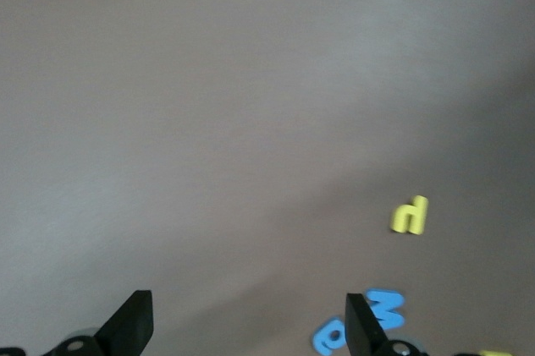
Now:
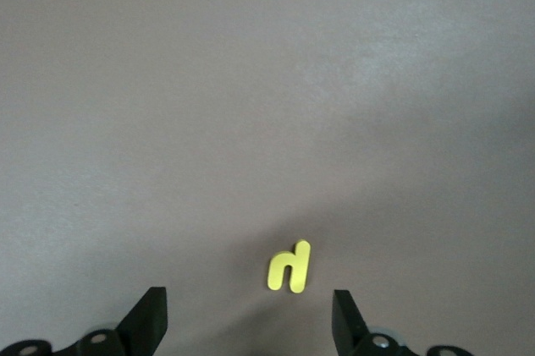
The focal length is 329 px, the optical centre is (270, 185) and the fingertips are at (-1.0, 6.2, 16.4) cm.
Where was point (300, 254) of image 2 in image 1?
[416, 205]
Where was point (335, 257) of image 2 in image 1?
[440, 208]
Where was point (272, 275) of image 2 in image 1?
[396, 221]
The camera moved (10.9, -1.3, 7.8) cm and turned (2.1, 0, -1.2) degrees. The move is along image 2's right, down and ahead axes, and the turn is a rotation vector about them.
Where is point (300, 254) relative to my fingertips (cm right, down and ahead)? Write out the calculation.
In image 1: (416, 205)
Lens distortion: small
Without the rotation = (416, 205) rotated by (-2.1, 0, 1.2) degrees = (416, 220)
Disparity in x = 416 - 300 = 116 px
Pixels from centre = 416 - 270 = 146 px
Depth = (focal length · move right - pixels from centre · move ahead) / disparity = (329 · 10.9 - 146 · 7.8) / 116 = (3586.1 - 1138.8) / 116 = 2447.3 / 116 = 21.1 cm
Right of the camera = (x - centre x) · depth / focal length = (300 - 270) · 21.1 / 329 = 1.9 cm
Down from the camera = (y - centre y) · depth / focal length = (254 - 185) · 21.1 / 329 = 4.4 cm
Offset = (right, down, depth) - fingertips = (1.9, 4.4, 21.1) - (-1.0, 6.2, 16.4) = (2.9, -1.8, 4.7) cm
Between the fingers? no
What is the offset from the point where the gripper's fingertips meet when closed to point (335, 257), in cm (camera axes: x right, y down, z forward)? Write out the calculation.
In image 1: (440, 208)
Lens distortion: small
Without the rotation = (440, 208) rotated by (-2.1, 0, 1.2) degrees = (440, 224)
Disparity in x = 440 - 335 = 105 px
Pixels from centre = 440 - 270 = 170 px
Depth = (focal length · move right - pixels from centre · move ahead) / disparity = (329 · 10.9 - 170 · 7.8) / 105 = (3586.1 - 1326) / 105 = 2260.1 / 105 = 21.5 cm
Right of the camera = (x - centre x) · depth / focal length = (335 - 270) · 21.5 / 329 = 4.2 cm
Down from the camera = (y - centre y) · depth / focal length = (257 - 185) · 21.5 / 329 = 4.7 cm
Offset = (right, down, depth) - fingertips = (4.2, 4.7, 21.5) - (-1.0, 6.2, 16.4) = (5.2, -1.5, 5.1) cm
Between the fingers? no
